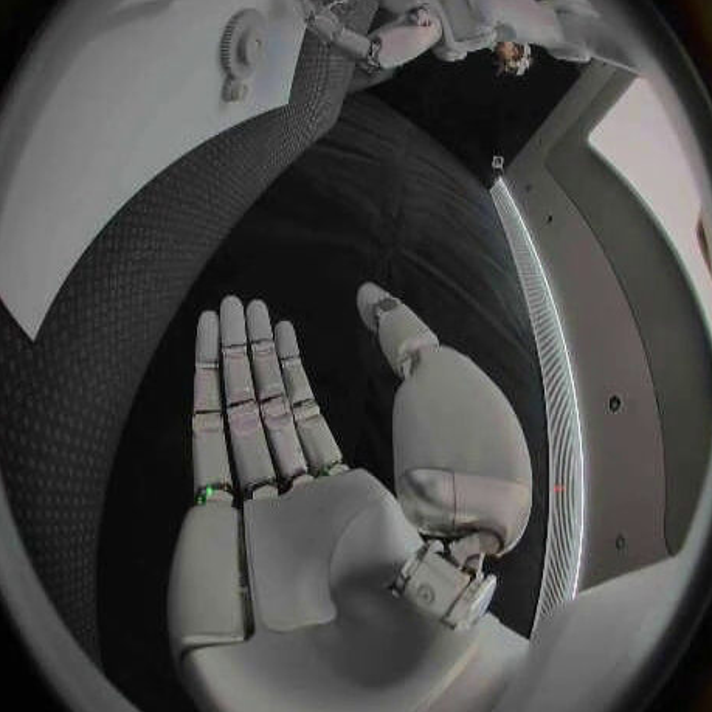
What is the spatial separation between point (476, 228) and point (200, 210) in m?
1.849

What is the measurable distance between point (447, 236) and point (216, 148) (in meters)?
1.268

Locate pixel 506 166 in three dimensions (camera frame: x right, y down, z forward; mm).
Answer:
(2013, -1987, 1887)

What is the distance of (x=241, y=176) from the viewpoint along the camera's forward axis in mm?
223

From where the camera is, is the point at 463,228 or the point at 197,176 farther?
the point at 463,228

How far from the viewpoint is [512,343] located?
3.679 ft

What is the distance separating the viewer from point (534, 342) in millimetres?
1336

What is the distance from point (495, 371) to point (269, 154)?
3.761 ft

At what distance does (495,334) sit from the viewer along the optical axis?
1041 millimetres

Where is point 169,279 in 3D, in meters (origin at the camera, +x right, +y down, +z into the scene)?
(-0.208, -0.068, 0.170)

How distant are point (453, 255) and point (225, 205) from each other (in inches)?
46.49

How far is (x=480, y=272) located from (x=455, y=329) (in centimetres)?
59.0

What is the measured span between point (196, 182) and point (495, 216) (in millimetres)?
2774

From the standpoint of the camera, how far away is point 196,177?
14.5cm

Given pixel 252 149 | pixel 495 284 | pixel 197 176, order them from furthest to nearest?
1. pixel 495 284
2. pixel 252 149
3. pixel 197 176

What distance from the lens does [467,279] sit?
1069mm

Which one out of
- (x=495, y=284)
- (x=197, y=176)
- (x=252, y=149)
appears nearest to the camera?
(x=197, y=176)

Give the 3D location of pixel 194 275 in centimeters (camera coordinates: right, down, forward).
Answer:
(-21.1, -8.4, 21.5)

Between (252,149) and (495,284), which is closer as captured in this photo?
(252,149)

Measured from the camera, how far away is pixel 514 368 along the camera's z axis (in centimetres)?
104.3

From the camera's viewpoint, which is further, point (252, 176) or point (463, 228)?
point (463, 228)

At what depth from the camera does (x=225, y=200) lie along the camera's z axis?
216mm

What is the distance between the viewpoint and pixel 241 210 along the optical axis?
10.47 inches
